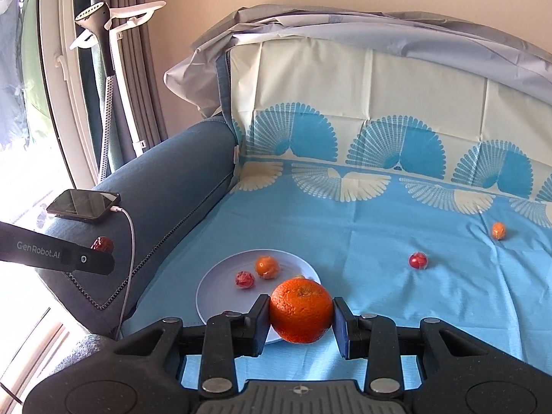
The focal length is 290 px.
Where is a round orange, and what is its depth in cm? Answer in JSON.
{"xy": [301, 304], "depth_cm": 12.8}
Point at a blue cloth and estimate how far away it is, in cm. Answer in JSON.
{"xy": [531, 292], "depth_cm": 40.5}
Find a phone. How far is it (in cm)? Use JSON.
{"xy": [89, 206], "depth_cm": 39.7}
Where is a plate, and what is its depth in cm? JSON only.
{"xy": [218, 294], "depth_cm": 45.3}
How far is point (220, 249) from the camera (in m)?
0.55
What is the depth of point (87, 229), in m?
0.37
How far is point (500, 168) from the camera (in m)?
0.65
